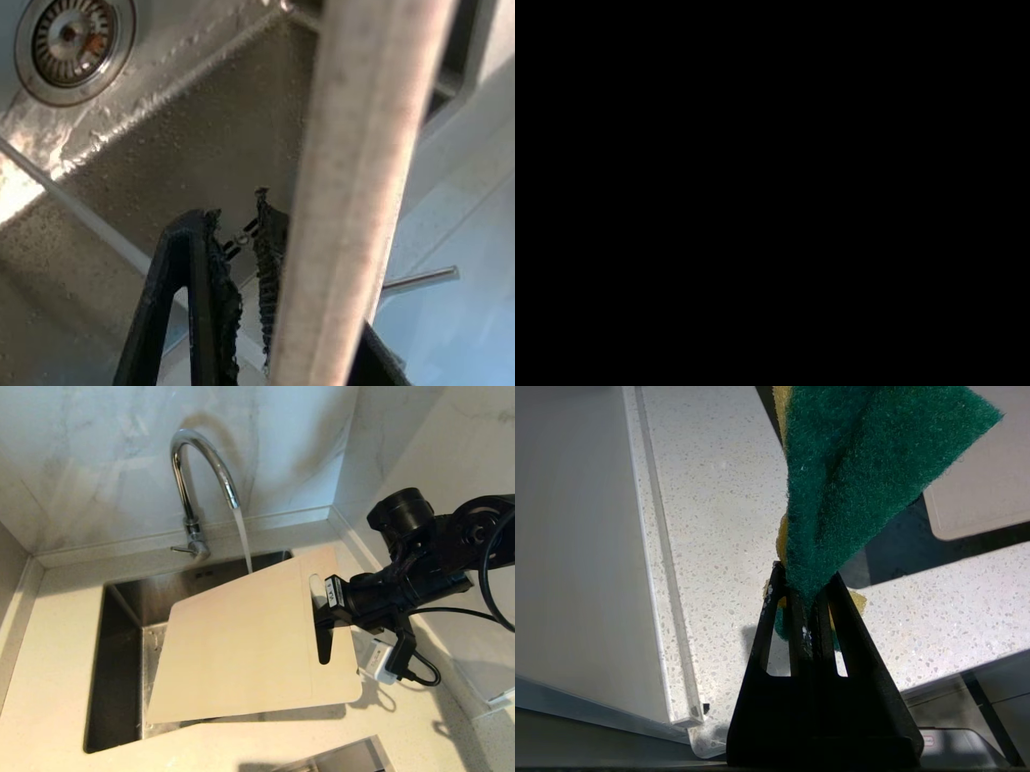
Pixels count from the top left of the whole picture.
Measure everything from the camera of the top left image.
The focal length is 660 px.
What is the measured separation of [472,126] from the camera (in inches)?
25.91

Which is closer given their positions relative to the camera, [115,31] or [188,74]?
[115,31]

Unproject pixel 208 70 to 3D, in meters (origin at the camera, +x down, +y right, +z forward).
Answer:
(-0.119, -0.052, 0.655)

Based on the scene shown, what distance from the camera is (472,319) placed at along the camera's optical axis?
59.3 centimetres

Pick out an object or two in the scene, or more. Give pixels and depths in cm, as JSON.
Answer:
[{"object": "round metal drain", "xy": [73, 35], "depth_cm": 52.8}]

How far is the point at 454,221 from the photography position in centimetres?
65.3

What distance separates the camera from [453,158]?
66.6cm

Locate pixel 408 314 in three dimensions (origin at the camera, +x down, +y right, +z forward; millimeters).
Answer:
(109, 130, 596)

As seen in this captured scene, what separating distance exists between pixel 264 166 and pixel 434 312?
198 mm

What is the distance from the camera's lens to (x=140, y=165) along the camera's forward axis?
0.590 m

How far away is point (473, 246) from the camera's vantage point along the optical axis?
64.1 centimetres

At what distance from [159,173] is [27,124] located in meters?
0.122

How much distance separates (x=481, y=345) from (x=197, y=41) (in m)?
0.373

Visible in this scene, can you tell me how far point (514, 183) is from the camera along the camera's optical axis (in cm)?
68.7

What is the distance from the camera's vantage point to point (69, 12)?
51.3cm

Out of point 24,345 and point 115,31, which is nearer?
point 24,345

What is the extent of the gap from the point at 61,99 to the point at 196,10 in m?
0.155

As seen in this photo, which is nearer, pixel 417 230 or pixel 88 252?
pixel 88 252
